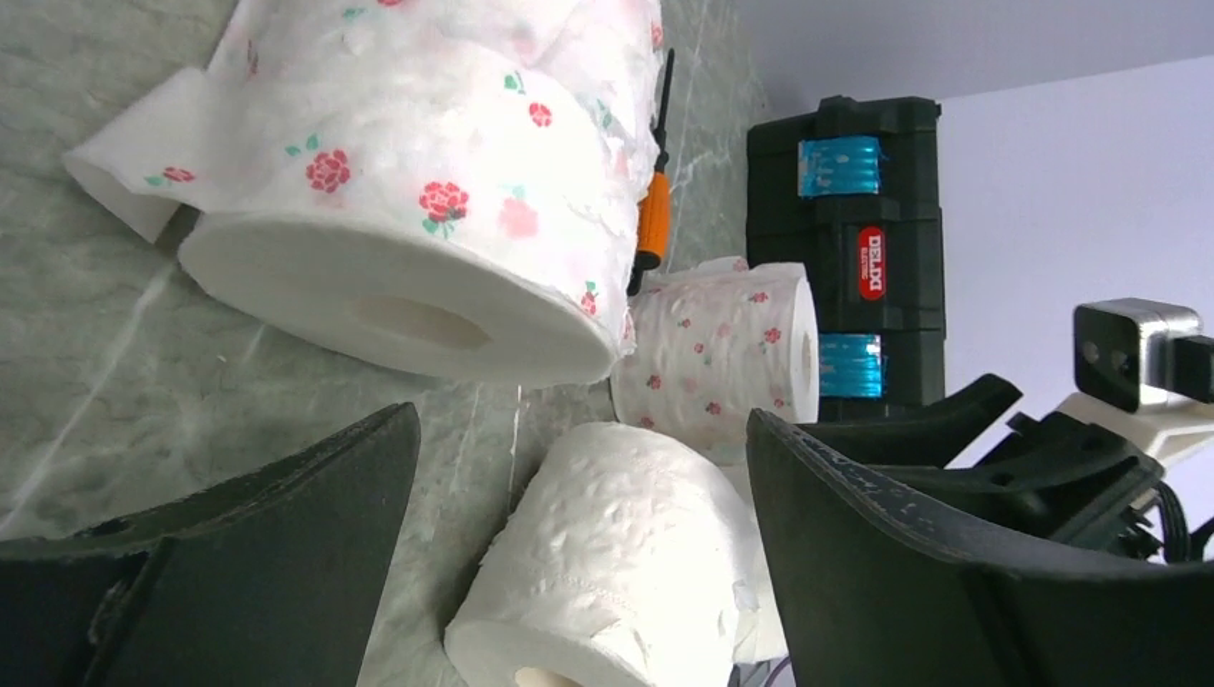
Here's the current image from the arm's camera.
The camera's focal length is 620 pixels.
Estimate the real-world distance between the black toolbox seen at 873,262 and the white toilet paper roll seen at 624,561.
Best guess: 53.7 centimetres.
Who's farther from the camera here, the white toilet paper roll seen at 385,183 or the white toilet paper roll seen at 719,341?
The white toilet paper roll seen at 719,341.
